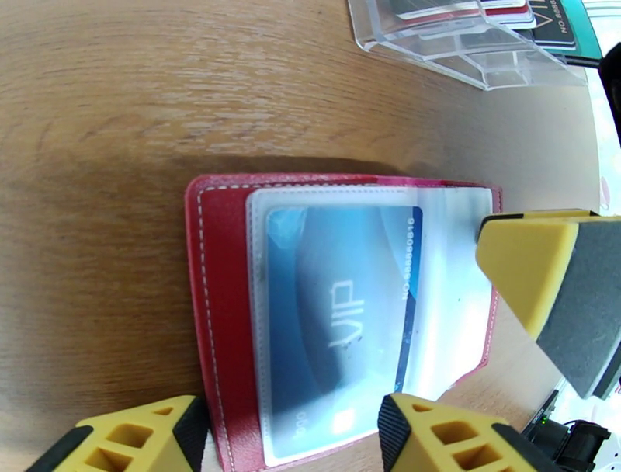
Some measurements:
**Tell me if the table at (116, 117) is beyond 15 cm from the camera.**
no

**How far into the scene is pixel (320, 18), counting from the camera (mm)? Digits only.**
90

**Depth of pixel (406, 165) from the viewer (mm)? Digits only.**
114

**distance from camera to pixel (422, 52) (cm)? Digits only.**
10.2

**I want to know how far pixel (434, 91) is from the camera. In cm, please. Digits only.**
11.7

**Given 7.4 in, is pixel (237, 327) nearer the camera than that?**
yes

